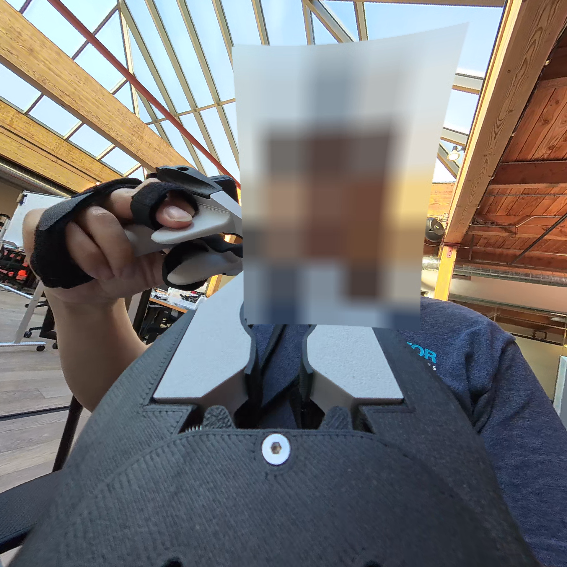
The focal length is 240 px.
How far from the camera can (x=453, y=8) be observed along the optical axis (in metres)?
2.490

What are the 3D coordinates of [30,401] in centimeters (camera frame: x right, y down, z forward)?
(-162.7, 75.7, 153.0)

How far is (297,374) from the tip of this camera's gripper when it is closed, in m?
0.149

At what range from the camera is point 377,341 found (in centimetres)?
8.0

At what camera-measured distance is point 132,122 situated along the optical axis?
12.804 ft

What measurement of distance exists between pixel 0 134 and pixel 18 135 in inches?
11.00

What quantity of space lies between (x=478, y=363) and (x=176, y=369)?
0.949 ft

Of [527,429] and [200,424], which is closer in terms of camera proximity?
[200,424]

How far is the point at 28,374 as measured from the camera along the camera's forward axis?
1.836m

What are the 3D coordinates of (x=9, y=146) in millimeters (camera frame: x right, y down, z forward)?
(-5526, -2756, 4789)

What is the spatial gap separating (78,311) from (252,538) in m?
0.261

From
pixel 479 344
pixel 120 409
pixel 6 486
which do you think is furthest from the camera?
pixel 6 486

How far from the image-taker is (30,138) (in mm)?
4939

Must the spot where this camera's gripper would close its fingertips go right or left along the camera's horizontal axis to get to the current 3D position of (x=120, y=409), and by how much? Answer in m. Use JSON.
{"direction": "left", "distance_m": 0.042}

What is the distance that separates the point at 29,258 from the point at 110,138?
4897 millimetres

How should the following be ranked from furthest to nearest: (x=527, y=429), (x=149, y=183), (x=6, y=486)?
(x=6, y=486), (x=527, y=429), (x=149, y=183)

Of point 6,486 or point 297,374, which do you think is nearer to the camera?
point 297,374

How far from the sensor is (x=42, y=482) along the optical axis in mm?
335

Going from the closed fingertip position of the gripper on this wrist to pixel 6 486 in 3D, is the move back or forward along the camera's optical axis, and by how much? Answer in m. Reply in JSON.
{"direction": "forward", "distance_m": 0.808}

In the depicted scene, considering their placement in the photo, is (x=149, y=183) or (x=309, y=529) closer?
(x=309, y=529)

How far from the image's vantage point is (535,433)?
20.8 centimetres

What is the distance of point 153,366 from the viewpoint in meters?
0.072

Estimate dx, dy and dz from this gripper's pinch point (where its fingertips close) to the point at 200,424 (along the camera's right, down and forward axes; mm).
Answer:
(-22, 52, -89)

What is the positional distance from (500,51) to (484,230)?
2.903 meters

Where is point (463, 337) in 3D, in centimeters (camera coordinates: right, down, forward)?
(20.0, 6.0, 26.4)

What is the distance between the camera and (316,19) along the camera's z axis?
12.060ft

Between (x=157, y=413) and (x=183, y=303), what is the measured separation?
2.731 metres
